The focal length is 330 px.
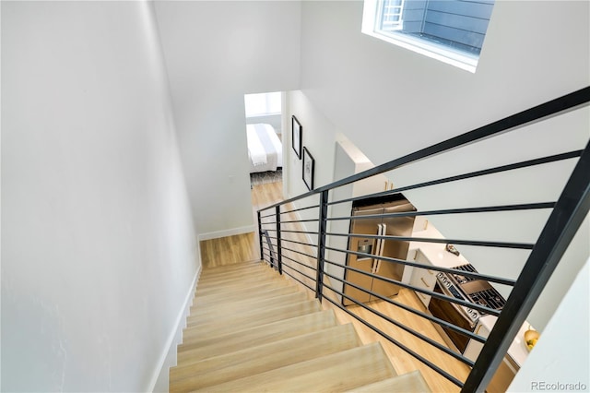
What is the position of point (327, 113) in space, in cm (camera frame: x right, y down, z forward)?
(34, -87, 338)

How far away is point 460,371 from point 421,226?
5.19ft

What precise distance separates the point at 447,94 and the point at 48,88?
67.6 inches

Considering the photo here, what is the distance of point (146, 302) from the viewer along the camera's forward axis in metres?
1.88

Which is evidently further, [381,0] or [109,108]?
[381,0]

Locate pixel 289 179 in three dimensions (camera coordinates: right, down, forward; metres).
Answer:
(-0.10, -0.32, 6.16)

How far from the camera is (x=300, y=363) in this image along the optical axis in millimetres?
1540

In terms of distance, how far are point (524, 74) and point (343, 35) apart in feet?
6.04

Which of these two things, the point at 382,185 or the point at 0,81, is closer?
the point at 0,81

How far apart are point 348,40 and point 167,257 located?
2.33 meters

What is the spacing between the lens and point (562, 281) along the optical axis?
113cm

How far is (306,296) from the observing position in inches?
106

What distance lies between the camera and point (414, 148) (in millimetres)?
1996

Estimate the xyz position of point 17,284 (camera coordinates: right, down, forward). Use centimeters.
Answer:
(-68, 21, 79)

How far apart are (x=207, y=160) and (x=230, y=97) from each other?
1.02 m

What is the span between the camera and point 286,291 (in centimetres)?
302

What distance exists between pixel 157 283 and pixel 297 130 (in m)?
3.52

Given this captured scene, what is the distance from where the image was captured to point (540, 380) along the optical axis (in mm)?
556

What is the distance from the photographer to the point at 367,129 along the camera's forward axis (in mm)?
2572

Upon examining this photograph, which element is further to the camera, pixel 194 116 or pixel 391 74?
pixel 194 116

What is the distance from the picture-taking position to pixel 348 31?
8.79 feet

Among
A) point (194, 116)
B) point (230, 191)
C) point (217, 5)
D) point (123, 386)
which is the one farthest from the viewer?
point (230, 191)

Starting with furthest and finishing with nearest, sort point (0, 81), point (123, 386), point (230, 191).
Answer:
point (230, 191)
point (123, 386)
point (0, 81)
